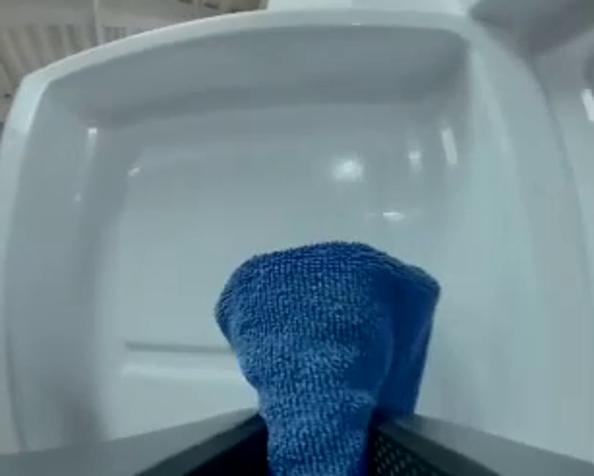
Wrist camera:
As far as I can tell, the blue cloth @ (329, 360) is 8.0 centimeters from the camera.
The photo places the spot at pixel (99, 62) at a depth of 14.6 centimeters.
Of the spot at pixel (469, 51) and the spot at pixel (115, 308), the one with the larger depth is the spot at pixel (115, 308).
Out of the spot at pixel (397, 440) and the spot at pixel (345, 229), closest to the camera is the spot at pixel (397, 440).
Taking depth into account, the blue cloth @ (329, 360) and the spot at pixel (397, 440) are 3.0 centimeters apart.
